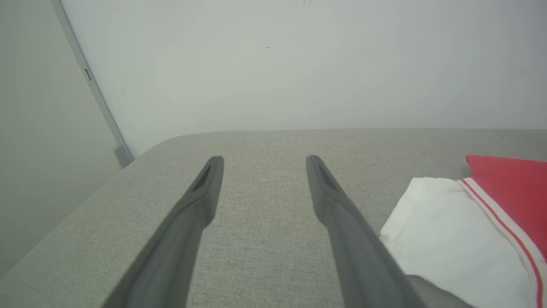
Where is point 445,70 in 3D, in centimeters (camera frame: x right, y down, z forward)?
(45.3, -20.2, 51.9)

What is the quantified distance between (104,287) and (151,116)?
0.655 meters

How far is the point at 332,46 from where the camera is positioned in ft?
1.765

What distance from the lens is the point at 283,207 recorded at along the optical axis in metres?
0.259

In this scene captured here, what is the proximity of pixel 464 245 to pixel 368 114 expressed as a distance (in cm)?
47.5

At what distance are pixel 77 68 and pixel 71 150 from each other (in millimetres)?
262

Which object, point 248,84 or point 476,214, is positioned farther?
point 248,84

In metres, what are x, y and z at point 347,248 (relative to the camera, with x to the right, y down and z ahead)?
(0.023, 0.030, 0.062)

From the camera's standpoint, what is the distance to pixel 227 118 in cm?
69.8

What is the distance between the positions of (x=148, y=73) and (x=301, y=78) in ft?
1.591

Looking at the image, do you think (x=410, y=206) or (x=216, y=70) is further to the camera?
(x=216, y=70)

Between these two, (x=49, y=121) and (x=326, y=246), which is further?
(x=49, y=121)

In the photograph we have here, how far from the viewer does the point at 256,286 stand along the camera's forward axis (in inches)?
7.35

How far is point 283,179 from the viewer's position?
306mm

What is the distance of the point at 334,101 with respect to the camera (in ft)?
2.002

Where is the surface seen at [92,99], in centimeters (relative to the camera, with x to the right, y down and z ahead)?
(-60.6, -16.9, 69.1)

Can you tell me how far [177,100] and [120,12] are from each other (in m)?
0.285

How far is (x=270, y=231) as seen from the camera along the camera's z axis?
0.232 m

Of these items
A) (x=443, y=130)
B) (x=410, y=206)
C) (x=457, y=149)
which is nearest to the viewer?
(x=410, y=206)

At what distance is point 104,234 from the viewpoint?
0.263m

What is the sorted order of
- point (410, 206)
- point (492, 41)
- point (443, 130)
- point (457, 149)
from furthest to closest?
point (492, 41)
point (443, 130)
point (457, 149)
point (410, 206)

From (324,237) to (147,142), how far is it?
810 millimetres

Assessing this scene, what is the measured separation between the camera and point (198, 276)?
0.200m
